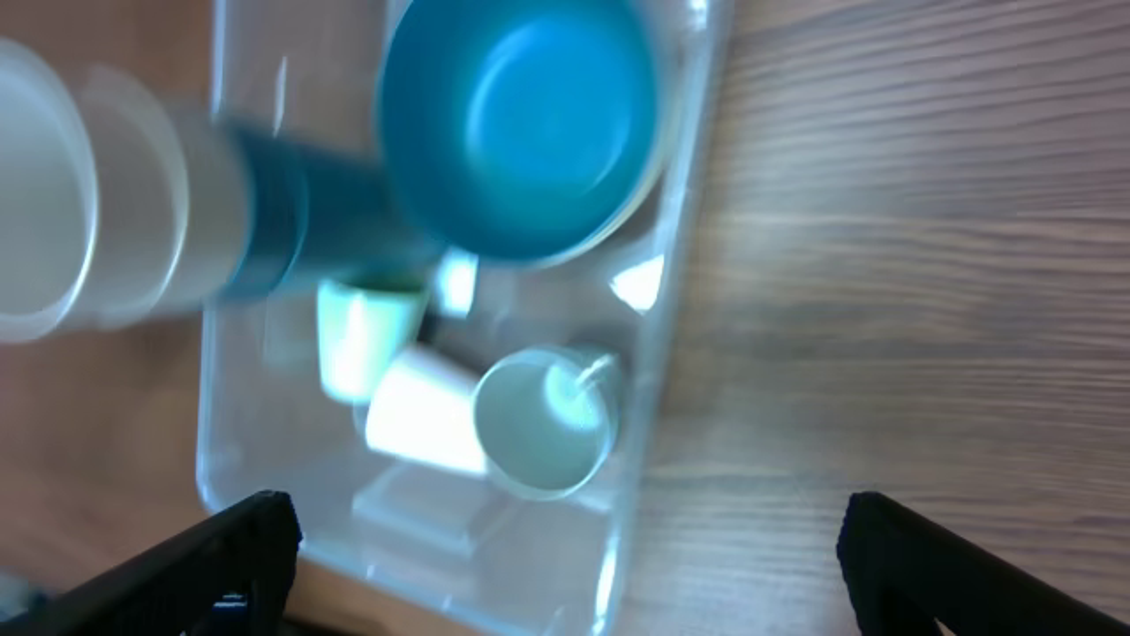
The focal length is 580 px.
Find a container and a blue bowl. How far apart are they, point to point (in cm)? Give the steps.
Container: pixel (512, 564), depth ~ 44.8 cm
Blue bowl: pixel (519, 115), depth ~ 36.6 cm
Difference in the image plane ~ 32.3 cm
Depth difference = 44.8 - 36.6 = 8.2 cm
Total distance = sqrt(difference in the image plane**2 + depth difference**2) = sqrt(32.3**2 + 8.2**2) = 33.3 cm
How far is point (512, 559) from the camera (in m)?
0.45
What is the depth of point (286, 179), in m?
0.28
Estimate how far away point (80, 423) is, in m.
0.62
